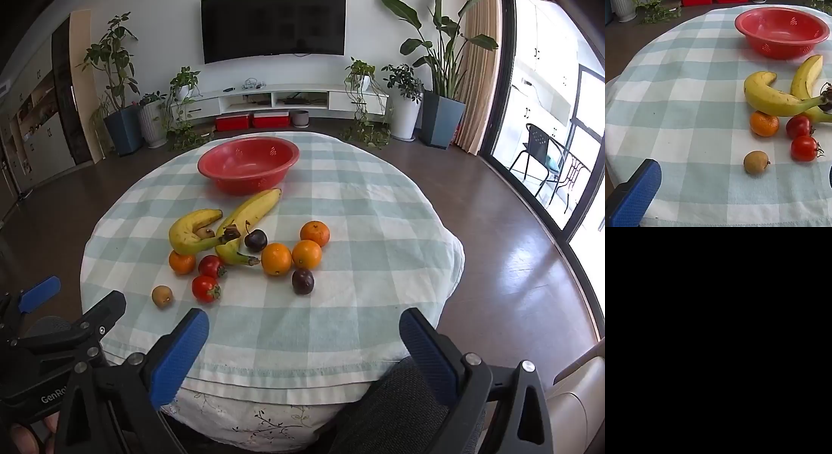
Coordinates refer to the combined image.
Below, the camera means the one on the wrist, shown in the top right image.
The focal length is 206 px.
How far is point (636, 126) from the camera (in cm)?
28.9
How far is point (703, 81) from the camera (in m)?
0.363
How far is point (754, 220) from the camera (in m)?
0.191
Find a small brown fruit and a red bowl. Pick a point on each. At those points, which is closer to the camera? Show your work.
Small brown fruit: at (756, 162), depth ≈ 22.8 cm
Red bowl: at (782, 30), depth ≈ 48.6 cm
Depths: 22.8 < 48.6
Closer to the camera: small brown fruit
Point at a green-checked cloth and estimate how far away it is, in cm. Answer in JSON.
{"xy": [691, 97], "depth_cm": 33.5}
